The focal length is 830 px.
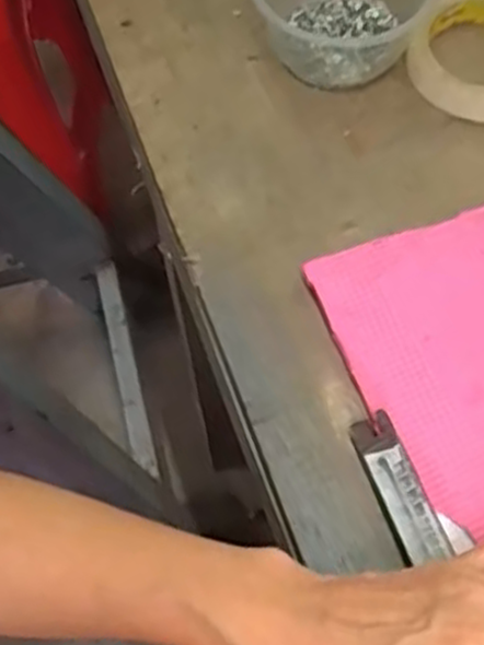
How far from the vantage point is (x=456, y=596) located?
323 mm

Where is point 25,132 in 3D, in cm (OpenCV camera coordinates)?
(-29.5, -26.0, 112.7)

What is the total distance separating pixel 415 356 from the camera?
0.429 m

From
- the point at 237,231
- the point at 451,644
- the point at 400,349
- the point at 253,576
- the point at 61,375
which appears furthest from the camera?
the point at 61,375

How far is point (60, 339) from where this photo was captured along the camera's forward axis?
120.4 cm

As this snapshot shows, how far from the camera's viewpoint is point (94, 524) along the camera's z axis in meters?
0.367

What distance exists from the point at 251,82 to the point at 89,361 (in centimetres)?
73.5

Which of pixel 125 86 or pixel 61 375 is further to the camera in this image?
pixel 61 375

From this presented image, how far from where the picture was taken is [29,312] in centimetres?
120.3

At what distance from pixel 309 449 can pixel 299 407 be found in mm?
24

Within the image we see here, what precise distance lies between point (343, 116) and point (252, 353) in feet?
0.551

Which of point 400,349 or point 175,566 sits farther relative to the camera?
point 400,349

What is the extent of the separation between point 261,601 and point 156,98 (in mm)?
317

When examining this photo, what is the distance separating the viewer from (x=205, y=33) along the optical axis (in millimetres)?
538

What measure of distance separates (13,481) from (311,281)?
7.19 inches

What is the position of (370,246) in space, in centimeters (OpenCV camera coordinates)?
(7.1, -4.2, 45.5)

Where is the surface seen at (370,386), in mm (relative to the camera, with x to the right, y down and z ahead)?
(66, 32, 421)

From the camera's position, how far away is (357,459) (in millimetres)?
417

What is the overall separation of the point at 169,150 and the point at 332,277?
130mm

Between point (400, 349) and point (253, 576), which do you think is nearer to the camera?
point (253, 576)

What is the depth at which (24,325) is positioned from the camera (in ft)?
3.957

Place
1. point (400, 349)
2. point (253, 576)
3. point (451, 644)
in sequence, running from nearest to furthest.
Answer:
point (451, 644) < point (253, 576) < point (400, 349)

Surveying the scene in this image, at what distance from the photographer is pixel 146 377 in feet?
3.278
